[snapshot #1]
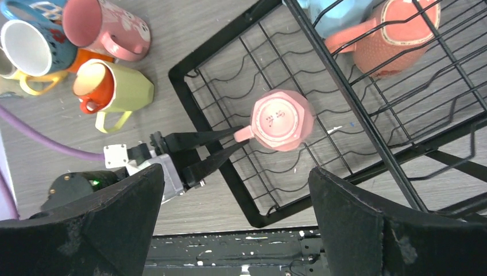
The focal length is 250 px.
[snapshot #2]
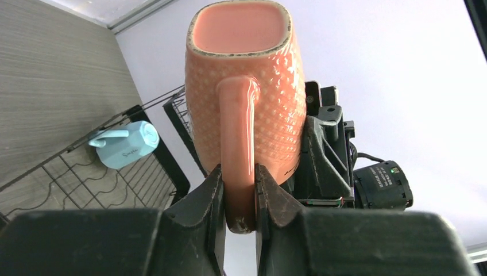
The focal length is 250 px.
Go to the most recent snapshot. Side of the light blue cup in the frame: left.
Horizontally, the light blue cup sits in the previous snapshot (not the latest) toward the right.
